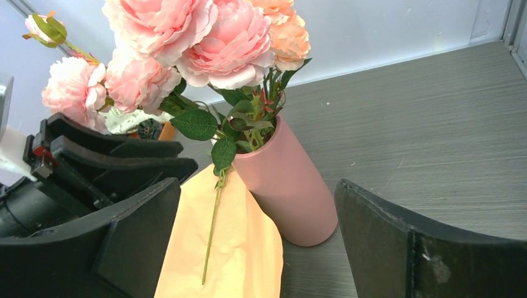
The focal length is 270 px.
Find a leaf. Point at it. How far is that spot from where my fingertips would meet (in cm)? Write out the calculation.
Where the fingertips would meet: pixel (254, 185), depth ~ 14.9 cm
Leaf: pixel (194, 122), depth ~ 28.5 cm
Ahead = object depth - fingertip depth = 28.5 - 14.9 = 13.6 cm
Right of the fingertips ~ -6.6 cm
Down from the fingertips ~ -5.0 cm
Straight-line distance = sqrt(ahead**2 + right**2 + down**2) = sqrt(13.6**2 + (-6.6)**2 + (-5.0)**2) = 15.9 cm
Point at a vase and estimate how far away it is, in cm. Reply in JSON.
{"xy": [277, 171], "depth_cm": 34.8}
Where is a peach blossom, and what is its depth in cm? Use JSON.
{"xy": [160, 26], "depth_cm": 15.4}
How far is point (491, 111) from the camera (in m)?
0.517
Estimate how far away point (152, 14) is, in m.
0.154
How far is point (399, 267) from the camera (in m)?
0.081
